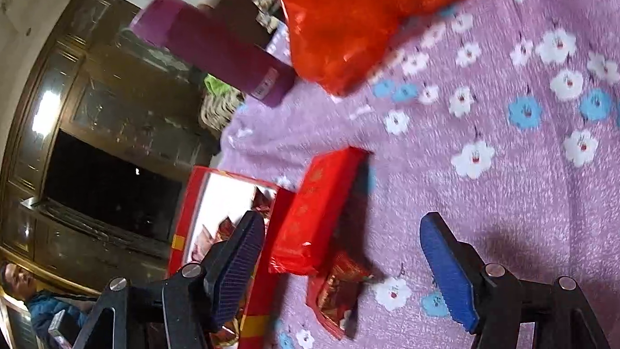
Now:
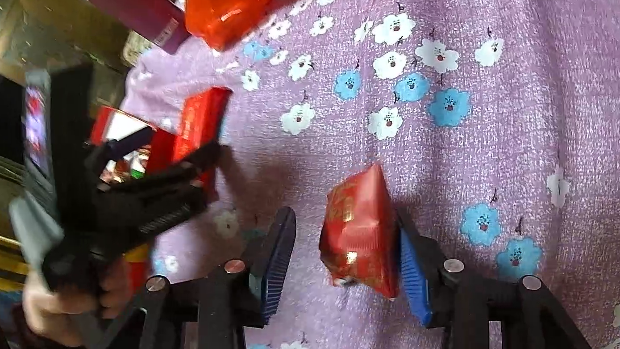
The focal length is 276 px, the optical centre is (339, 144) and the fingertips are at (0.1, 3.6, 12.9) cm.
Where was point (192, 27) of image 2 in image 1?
[306, 72]
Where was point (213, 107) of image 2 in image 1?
[353, 161]
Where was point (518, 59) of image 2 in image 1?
out of view
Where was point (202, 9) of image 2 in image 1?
[317, 49]
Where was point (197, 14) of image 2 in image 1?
[311, 56]
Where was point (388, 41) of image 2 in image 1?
[557, 60]
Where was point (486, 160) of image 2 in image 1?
out of view
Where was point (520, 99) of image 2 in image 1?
out of view
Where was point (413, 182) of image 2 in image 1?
out of view
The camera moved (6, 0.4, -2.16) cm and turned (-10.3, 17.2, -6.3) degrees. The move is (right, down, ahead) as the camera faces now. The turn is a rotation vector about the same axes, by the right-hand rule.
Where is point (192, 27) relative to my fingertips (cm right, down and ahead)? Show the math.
Match in image 1: (306, 72)
Lens distortion: too large to triangulate
Estimated depth ~ 24.0 cm
Right of the camera ~ -15.4 cm
Down from the camera ~ -12.2 cm
Offset = (right, down, depth) - fingertips = (-15.4, -12.2, 24.0) - (0.1, 3.6, 12.9) = (-15.5, -15.8, 11.1) cm
Between the fingers? no
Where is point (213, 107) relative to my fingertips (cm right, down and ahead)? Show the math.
Match in image 1: (353, 161)
Lens distortion: too large to triangulate
Estimated depth ~ 21.8 cm
Right of the camera ~ -10.9 cm
Down from the camera ~ -3.1 cm
Offset = (right, down, depth) - fingertips = (-10.9, -3.1, 21.8) - (0.1, 3.6, 12.9) = (-11.0, -6.7, 8.9) cm
Between the fingers? no
